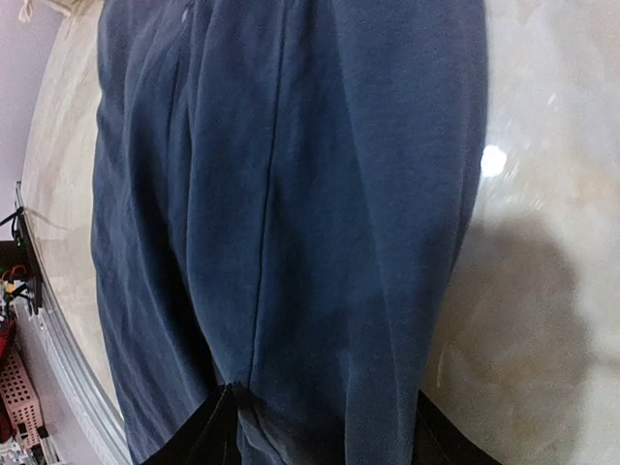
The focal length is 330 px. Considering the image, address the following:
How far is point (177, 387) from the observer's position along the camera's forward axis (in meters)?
0.149

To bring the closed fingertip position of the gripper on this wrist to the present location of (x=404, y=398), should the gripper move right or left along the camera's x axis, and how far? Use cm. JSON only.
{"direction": "right", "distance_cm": 2.5}

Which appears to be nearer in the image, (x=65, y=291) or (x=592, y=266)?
(x=592, y=266)

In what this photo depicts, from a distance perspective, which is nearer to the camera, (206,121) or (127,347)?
(206,121)

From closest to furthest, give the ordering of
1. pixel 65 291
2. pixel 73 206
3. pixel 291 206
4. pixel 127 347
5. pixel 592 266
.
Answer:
1. pixel 592 266
2. pixel 291 206
3. pixel 127 347
4. pixel 73 206
5. pixel 65 291

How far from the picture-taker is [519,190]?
0.078 meters

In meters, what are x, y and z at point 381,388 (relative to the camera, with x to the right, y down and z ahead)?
(0.021, 0.047, 0.090)

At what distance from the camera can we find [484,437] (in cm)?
8.0

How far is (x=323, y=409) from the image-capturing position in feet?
0.341

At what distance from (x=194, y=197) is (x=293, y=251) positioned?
4.4 cm

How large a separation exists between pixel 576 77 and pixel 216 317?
0.143 metres

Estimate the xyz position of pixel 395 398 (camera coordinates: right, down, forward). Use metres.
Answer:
(0.025, 0.049, 0.087)

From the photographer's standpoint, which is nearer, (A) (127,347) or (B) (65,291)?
(A) (127,347)

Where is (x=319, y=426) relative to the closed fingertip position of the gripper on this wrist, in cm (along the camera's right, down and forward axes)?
(0.1, 1.7, 1.1)

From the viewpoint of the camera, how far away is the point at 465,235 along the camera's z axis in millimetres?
86

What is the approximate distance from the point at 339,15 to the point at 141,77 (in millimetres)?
112

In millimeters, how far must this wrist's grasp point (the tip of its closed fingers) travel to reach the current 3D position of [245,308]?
40

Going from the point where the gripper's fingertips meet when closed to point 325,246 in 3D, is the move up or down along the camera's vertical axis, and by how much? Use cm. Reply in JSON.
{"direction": "up", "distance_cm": 4.8}

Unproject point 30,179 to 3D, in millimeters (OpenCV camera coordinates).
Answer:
(-447, -82, 389)

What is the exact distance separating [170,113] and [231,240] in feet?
0.242

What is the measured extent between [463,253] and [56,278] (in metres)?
0.384

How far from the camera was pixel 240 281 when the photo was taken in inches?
4.46

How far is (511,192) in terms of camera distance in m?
0.079

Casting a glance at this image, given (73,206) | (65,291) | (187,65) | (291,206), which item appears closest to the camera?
(291,206)

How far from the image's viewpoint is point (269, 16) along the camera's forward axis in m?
0.108

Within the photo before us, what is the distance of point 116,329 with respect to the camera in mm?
179

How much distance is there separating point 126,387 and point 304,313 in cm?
16.0
